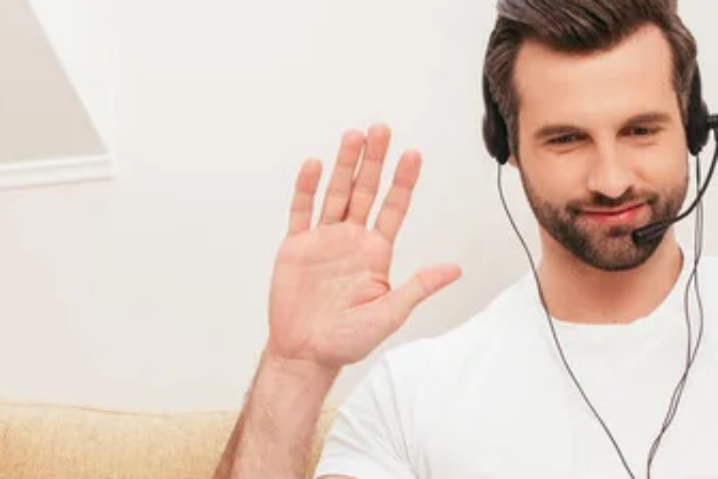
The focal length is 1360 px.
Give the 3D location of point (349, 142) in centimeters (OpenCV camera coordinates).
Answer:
(-1, -9, 129)

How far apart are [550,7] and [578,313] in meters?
0.33

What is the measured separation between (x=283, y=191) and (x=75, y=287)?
349mm

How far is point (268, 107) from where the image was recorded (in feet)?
6.63

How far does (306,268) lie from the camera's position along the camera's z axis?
1.30m

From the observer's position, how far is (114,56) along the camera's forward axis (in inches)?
81.7

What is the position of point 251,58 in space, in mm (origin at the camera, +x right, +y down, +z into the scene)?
(-161, -269, 2037)

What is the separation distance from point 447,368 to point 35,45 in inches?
32.9

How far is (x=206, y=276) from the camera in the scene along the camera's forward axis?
202 cm

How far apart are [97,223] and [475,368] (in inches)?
31.2

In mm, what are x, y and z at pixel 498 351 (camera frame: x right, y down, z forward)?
(154, 123, 1486)

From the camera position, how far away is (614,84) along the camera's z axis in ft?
4.70

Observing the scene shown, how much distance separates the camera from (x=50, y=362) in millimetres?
2049

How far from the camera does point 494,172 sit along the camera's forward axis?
1.94 metres

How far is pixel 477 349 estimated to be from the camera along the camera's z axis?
1.50m

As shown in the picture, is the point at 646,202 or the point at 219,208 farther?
the point at 219,208

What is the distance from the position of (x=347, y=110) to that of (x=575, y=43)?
0.60 metres

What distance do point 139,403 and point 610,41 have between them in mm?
947

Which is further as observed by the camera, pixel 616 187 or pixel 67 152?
pixel 67 152

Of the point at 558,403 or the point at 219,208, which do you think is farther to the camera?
the point at 219,208

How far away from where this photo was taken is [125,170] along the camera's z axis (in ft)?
6.73
